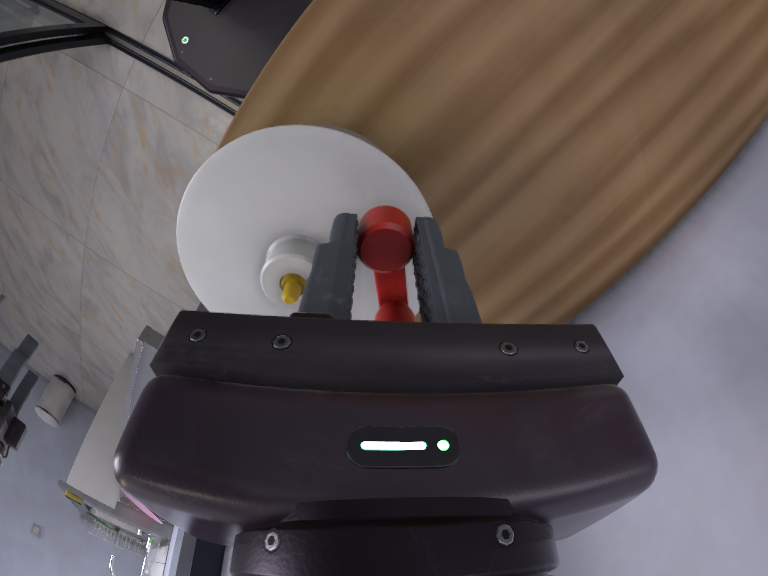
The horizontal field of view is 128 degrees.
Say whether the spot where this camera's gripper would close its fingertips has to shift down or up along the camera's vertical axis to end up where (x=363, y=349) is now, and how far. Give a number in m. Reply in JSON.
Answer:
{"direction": "down", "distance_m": 0.039}

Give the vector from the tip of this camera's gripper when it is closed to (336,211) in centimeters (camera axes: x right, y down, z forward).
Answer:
(-2.9, -2.0, 4.1)

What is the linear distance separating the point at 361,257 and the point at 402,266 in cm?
1.9

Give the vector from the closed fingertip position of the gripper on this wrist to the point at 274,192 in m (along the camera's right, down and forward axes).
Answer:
(-0.066, -0.031, 0.032)

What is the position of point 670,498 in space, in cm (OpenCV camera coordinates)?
(26.3, 19.3, 19.4)

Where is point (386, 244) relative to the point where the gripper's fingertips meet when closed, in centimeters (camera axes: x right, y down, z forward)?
(0.0, 0.7, -1.4)

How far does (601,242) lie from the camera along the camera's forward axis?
0.336m

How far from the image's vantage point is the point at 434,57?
231mm

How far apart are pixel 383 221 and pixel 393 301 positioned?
5.1cm

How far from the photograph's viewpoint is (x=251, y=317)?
7.7cm

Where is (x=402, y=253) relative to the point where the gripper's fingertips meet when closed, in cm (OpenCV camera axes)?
(0.8, 1.1, -1.1)

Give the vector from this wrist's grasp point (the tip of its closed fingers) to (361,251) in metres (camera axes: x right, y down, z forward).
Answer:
(-0.010, 0.010, -0.012)

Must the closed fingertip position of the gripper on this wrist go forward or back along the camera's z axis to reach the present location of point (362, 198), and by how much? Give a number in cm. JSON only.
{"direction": "forward", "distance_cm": 3.6}

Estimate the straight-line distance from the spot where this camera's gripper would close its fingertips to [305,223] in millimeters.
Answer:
68

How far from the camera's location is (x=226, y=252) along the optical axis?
217 mm

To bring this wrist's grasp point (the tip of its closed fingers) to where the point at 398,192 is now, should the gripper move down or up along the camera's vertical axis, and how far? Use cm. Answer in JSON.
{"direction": "up", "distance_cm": 3.0}

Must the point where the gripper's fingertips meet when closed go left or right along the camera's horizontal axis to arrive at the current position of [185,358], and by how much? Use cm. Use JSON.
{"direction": "left", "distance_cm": 4.4}

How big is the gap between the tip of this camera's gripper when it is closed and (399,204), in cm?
4.7

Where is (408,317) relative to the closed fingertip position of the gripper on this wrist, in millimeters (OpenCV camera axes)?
(12, 41, 9)

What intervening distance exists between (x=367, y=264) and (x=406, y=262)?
0.018m
